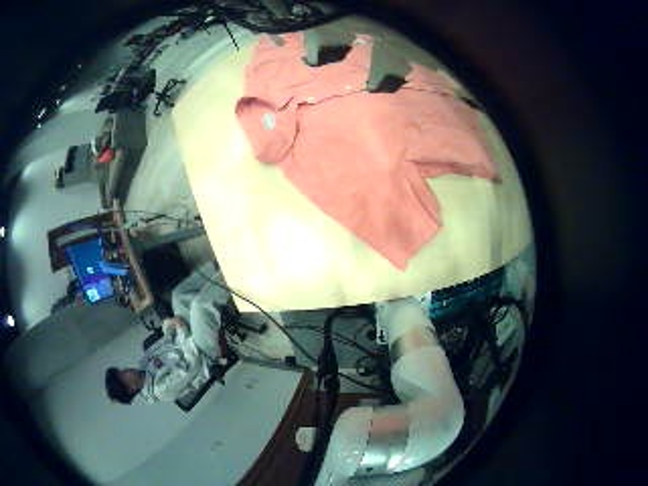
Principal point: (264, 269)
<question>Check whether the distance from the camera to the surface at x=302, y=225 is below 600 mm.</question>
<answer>yes</answer>
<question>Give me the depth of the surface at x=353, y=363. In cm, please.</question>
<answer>51.1 cm</answer>
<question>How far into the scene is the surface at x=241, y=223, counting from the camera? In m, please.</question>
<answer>0.338 m</answer>
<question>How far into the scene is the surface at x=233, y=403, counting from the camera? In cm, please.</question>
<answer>124.0 cm</answer>
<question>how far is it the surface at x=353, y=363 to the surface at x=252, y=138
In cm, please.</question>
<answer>81.3 cm</answer>
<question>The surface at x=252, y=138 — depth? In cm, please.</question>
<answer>24.5 cm</answer>
